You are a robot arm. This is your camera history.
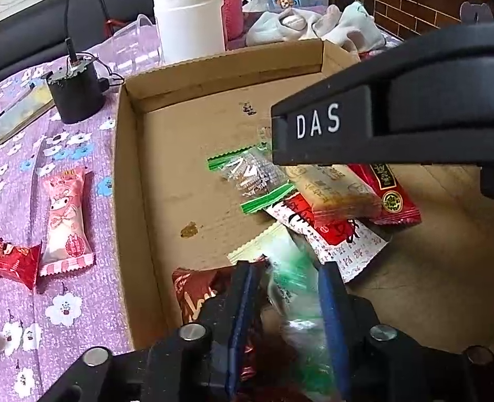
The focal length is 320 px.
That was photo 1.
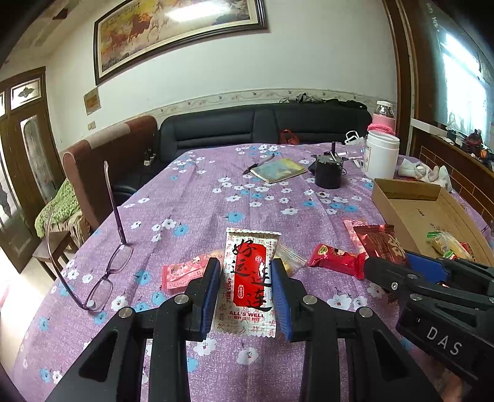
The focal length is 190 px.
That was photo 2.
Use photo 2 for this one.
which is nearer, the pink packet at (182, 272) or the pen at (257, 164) The pink packet is nearer.
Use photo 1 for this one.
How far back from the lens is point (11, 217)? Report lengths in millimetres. 219 mm or so.
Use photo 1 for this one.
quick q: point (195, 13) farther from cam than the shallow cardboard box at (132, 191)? Yes
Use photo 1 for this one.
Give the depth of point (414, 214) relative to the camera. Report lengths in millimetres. Around 174 mm.
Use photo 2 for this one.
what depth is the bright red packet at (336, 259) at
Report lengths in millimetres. Depth: 190 mm.
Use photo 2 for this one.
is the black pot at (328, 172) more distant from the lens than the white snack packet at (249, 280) Yes
